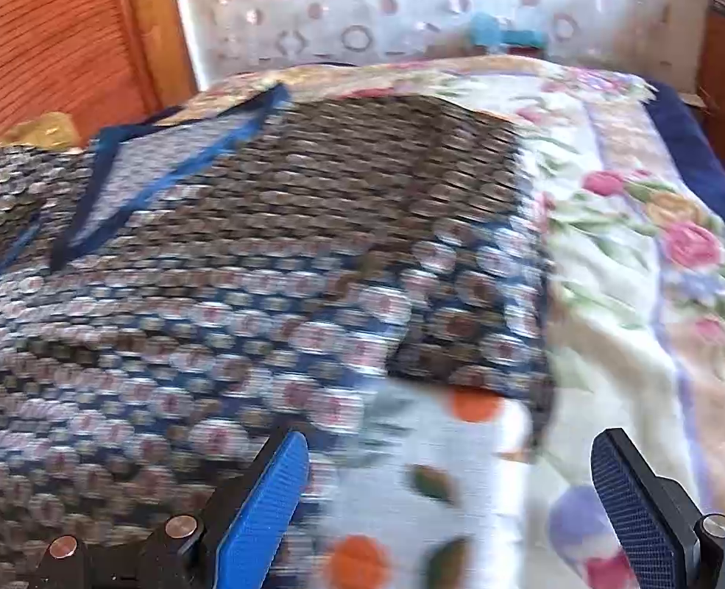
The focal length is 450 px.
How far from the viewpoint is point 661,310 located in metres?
0.48

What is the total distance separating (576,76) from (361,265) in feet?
3.88

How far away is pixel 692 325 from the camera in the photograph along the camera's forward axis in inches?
17.78

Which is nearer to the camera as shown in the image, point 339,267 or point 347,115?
point 339,267

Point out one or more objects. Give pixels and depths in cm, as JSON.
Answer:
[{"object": "bed", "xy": [659, 330], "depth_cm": 45.6}]

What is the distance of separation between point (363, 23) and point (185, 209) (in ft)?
6.06

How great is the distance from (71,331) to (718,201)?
35.30 inches

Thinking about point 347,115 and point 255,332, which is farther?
point 347,115

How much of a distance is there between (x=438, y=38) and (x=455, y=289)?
1894 mm

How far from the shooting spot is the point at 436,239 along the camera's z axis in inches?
8.34

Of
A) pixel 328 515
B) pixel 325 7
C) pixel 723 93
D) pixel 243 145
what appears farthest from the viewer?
pixel 325 7

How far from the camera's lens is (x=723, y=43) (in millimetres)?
1149

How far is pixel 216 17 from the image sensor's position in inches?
74.09

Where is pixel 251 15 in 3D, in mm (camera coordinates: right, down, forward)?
(-575, -1293, 1845)

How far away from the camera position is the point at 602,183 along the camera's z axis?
68.5 centimetres

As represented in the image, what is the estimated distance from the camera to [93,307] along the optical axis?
23.2 cm

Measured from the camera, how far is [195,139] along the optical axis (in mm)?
394

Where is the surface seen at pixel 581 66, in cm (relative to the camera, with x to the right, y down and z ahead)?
(84.5, -95.1, 156.6)
